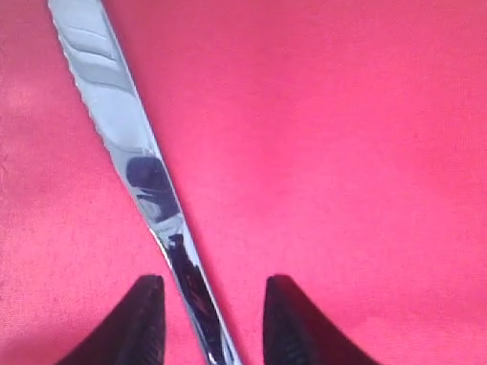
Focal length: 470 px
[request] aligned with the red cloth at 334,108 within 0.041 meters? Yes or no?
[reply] no
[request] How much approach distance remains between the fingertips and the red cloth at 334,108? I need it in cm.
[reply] roughly 4.8 centimeters
